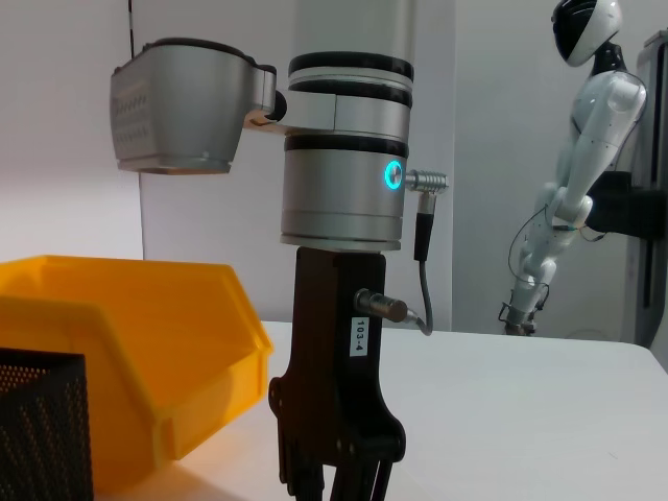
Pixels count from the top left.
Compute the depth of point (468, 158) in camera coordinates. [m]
2.361 m.

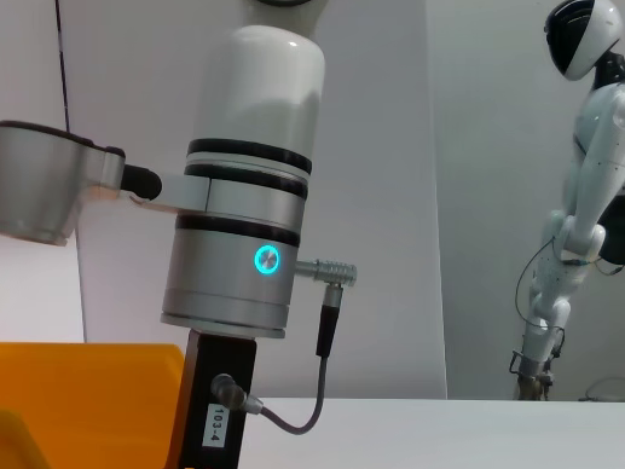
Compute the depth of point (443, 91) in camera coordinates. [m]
2.377 m.

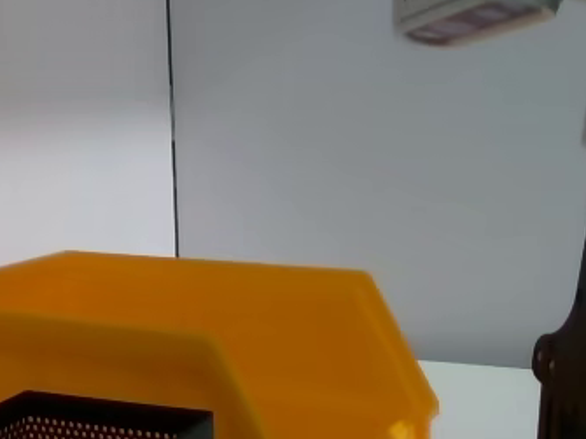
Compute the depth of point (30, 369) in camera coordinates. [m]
0.418 m.

